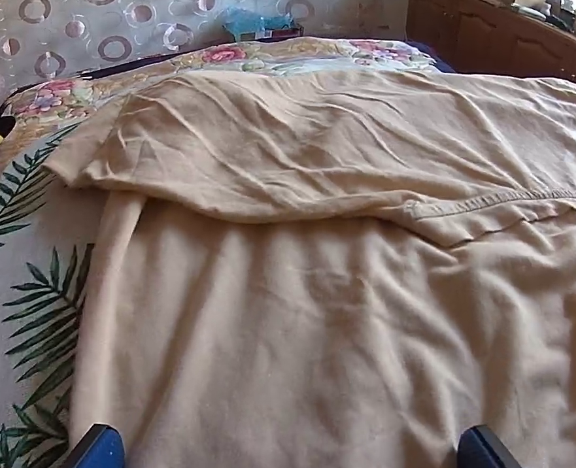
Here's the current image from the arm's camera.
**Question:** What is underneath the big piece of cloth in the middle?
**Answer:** It lies on patterned fabric, including a pale one with green leaf prints.

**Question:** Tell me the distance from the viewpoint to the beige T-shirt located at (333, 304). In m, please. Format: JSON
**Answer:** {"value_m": 0.133}

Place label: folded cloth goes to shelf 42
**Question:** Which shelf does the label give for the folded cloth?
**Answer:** Shelf 42

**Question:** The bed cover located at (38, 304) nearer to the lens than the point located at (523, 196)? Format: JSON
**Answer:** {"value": true}

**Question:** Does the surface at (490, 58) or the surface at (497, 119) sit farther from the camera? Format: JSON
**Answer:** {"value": "surface at (490, 58)"}

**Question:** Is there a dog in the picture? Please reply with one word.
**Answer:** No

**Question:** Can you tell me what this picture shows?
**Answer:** A wrinkled beige cloth, partly folded over, is spread out on leaf-print and floral fabrics, with dark gripper tips at the bottom corners.

